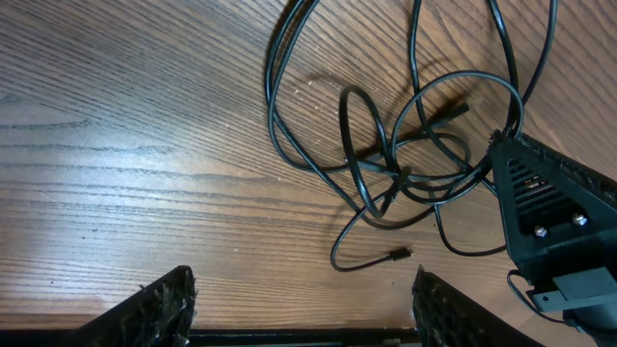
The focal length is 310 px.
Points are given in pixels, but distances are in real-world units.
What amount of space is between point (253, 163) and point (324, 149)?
2.23 inches

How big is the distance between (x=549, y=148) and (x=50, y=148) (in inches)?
12.84

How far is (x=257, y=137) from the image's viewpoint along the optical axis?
0.724 feet

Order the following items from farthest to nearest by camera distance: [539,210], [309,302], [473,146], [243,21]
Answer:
[309,302] > [473,146] > [539,210] > [243,21]

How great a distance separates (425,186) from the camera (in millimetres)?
319

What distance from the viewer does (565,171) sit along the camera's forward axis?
195 mm

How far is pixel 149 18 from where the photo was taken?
6.24 inches

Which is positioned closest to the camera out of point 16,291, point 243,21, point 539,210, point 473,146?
point 243,21

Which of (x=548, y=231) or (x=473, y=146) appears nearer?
(x=548, y=231)

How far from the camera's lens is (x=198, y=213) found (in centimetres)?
24.3

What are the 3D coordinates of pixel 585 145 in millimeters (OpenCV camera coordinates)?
(338, -35, 380)

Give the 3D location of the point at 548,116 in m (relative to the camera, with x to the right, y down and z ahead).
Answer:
(0.246, -0.060, 0.320)

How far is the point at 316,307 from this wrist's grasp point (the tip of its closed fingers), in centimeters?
33.1

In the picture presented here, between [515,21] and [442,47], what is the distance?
64 mm

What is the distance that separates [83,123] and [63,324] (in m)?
0.198

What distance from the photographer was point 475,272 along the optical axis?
50.2cm

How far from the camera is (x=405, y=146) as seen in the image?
0.275m

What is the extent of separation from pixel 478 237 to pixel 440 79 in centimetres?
28.7

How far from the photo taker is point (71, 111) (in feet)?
0.563

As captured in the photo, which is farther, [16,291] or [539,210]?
[16,291]

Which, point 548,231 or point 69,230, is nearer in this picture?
point 548,231

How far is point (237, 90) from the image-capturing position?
0.196 m

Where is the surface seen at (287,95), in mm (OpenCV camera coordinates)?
(-15, -52, 210)

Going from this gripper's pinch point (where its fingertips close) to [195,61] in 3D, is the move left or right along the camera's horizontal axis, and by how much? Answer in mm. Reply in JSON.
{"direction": "left", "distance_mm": 64}

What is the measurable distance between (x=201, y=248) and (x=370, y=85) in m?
0.190

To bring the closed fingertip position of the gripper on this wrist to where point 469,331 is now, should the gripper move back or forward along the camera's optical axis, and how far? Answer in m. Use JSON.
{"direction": "back", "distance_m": 0.029}

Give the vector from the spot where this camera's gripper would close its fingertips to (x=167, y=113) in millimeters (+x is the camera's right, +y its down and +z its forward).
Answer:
(-85, -71, 94)
